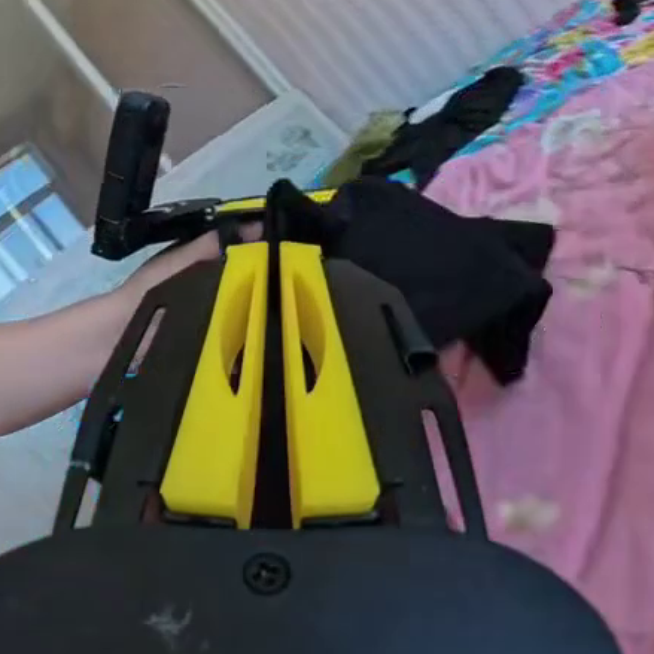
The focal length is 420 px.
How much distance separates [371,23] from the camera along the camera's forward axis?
1.673 meters

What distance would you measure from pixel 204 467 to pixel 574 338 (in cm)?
35.9

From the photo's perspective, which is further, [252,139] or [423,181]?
[252,139]

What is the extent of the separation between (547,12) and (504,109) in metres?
0.956

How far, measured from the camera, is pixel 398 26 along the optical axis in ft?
5.352

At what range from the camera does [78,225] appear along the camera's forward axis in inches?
59.06

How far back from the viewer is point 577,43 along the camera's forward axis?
0.861 metres

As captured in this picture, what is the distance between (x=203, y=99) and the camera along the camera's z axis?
1.915 m

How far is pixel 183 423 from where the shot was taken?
0.234 ft

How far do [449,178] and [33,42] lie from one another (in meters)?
1.978

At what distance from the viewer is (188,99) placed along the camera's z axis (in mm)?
1863

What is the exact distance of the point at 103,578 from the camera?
46mm

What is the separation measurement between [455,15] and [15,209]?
6.834 feet

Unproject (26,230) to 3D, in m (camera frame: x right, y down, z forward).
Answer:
(-1.189, -0.342, 1.344)

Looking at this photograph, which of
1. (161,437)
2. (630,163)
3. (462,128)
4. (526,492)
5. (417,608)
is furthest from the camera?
(462,128)

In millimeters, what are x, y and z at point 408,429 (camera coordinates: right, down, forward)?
(15, 19, 75)

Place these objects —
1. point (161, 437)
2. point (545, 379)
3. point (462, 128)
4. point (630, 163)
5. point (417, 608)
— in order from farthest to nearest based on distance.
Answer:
point (462, 128), point (630, 163), point (545, 379), point (161, 437), point (417, 608)

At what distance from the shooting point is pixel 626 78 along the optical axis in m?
0.559

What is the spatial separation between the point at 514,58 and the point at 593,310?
1318 millimetres

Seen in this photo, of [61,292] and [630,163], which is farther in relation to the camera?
[61,292]

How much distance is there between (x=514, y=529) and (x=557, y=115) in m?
0.715

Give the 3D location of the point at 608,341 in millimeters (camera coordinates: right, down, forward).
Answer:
(233, 22, 309)

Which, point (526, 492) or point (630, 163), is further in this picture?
point (630, 163)
